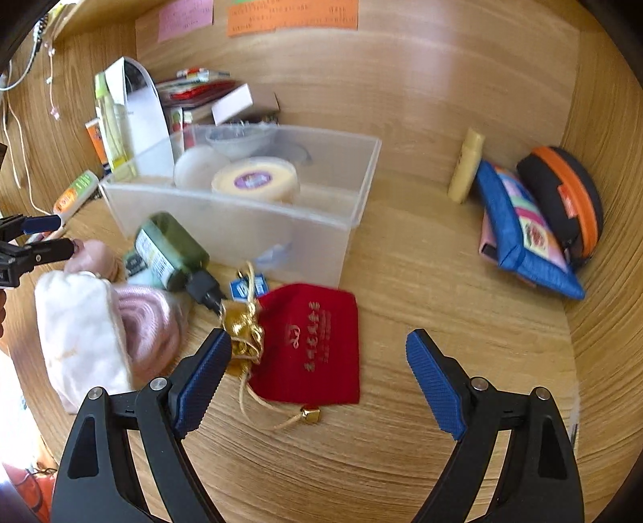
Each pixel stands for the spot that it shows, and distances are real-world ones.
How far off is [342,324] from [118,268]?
0.753 ft

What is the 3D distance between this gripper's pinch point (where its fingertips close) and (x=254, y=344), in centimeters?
3.7

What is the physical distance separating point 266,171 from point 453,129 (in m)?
0.265

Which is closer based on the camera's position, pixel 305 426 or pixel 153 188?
pixel 305 426

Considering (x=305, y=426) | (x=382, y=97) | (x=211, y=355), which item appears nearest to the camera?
(x=211, y=355)

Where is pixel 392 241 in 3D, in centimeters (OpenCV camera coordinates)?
(7.3, -2.6, 23.3)

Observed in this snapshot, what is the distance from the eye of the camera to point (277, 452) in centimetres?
11.0

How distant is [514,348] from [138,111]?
0.552 metres

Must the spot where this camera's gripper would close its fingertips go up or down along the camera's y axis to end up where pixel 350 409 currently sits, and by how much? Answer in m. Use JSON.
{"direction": "down", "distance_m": 0.047}

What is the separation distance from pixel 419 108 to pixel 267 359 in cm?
34.0

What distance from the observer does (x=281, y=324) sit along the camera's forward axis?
0.148m

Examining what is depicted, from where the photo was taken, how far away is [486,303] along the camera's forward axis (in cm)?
18.2

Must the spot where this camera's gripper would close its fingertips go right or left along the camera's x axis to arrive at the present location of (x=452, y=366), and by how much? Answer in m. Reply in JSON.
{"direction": "right", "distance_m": 0.048}

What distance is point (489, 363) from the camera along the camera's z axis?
0.144 m

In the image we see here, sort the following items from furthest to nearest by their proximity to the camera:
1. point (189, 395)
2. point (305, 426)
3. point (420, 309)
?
1. point (420, 309)
2. point (305, 426)
3. point (189, 395)

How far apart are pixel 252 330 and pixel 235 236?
0.069 metres

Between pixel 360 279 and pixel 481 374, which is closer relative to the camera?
pixel 481 374

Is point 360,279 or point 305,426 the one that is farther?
point 360,279

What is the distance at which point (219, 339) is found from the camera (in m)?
0.097

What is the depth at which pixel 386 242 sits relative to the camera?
231 mm

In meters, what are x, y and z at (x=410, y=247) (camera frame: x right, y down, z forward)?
(0.090, -0.020, 0.228)

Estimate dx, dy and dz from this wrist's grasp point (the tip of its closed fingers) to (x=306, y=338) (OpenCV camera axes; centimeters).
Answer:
(-0.7, 0.6, 1.6)

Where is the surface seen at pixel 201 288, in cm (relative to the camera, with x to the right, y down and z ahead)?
(-7.9, 1.4, 15.8)

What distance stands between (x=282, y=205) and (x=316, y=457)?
0.475 feet

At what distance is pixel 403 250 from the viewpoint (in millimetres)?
224

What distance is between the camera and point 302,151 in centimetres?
26.3

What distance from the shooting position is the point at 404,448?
11.0cm
